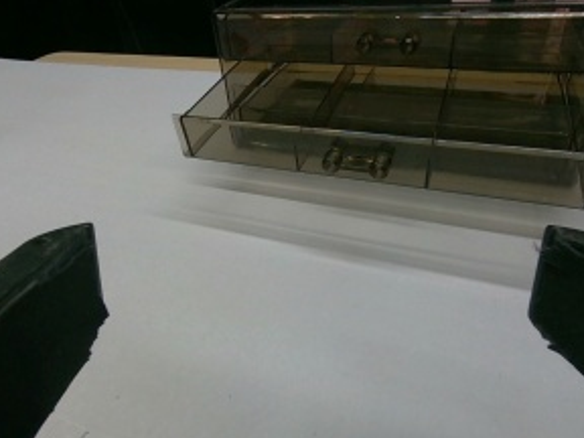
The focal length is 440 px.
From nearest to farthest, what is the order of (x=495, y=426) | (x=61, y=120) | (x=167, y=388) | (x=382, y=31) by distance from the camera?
(x=495, y=426), (x=167, y=388), (x=382, y=31), (x=61, y=120)

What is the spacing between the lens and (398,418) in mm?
172

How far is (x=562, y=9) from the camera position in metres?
0.221

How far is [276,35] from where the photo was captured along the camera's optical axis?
280mm

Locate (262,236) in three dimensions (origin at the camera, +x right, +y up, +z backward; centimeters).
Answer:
(-1.8, -1.0, -26.3)

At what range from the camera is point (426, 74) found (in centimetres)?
27.9

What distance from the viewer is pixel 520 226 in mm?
253

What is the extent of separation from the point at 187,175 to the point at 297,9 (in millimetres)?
138

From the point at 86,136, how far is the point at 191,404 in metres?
0.296

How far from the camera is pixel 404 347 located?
19.6cm

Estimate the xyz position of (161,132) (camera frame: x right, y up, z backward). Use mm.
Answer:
(-116, 76, -385)

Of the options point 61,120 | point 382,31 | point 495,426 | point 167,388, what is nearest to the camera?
point 495,426

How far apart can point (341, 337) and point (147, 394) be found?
0.088 meters

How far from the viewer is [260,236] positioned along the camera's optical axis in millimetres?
264

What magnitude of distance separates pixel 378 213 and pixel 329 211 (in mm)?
30

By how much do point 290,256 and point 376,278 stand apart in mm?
49

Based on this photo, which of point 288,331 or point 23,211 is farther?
point 23,211

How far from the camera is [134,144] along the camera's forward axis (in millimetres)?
370

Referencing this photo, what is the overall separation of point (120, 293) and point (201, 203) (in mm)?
84

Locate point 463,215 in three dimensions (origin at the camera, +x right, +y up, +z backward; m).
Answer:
(0.101, 0.002, -0.264)

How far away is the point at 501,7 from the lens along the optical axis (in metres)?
0.231

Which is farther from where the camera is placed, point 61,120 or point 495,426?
point 61,120

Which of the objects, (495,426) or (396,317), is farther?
(396,317)
